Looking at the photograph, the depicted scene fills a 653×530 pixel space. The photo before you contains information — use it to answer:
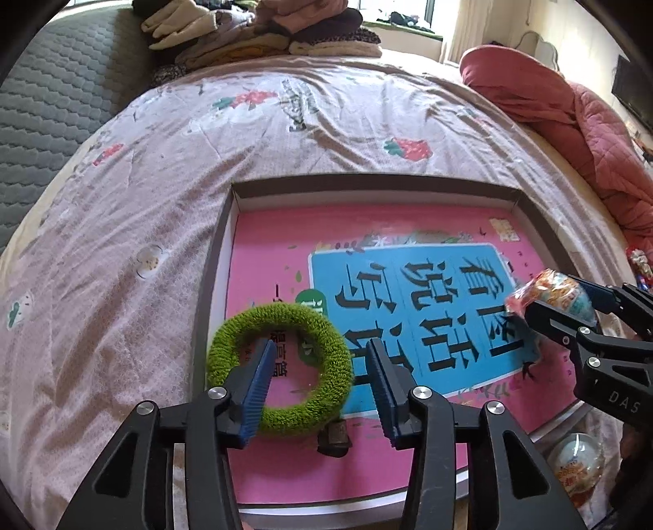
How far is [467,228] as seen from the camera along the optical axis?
0.666 ft

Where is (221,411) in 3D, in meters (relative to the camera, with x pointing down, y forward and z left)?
(0.043, 0.070, 0.033)

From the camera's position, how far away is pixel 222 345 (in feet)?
0.405

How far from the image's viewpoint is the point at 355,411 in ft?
0.412

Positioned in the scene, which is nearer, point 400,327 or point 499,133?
point 400,327

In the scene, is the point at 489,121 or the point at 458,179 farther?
the point at 489,121

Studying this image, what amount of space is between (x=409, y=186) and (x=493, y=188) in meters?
0.102

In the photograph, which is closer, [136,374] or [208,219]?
[136,374]

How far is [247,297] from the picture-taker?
0.163m

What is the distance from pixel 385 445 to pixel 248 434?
0.085 m

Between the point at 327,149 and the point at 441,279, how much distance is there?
19.2 centimetres

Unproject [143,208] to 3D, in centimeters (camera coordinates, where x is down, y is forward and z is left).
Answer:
(-7.4, 20.7, 18.7)

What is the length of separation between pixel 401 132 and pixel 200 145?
0.900 ft

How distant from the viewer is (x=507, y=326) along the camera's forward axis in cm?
15.1

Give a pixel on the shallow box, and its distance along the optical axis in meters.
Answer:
(229, 228), 0.181 meters

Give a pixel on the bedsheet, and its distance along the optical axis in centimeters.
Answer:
(135,195), 21.9 centimeters

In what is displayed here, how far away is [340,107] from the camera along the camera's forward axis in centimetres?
32.7

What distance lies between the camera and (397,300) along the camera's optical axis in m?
0.163

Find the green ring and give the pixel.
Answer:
[282, 367]

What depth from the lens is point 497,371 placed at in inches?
5.24
